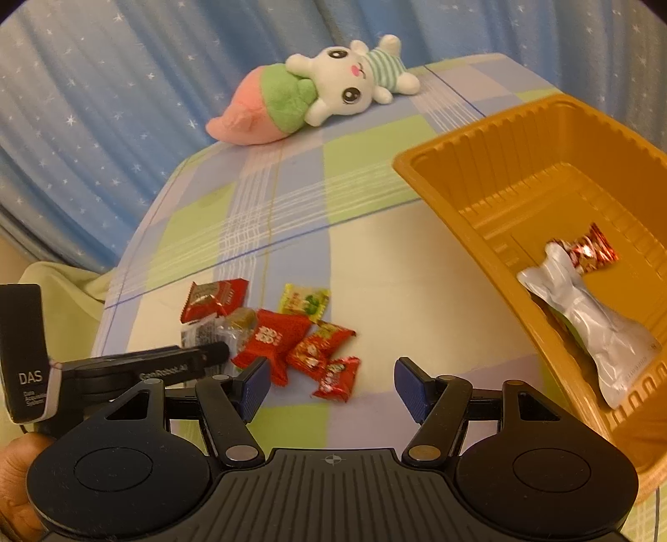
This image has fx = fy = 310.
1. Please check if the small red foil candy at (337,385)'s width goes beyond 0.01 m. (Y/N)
Y
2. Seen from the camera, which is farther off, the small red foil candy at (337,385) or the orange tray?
The orange tray
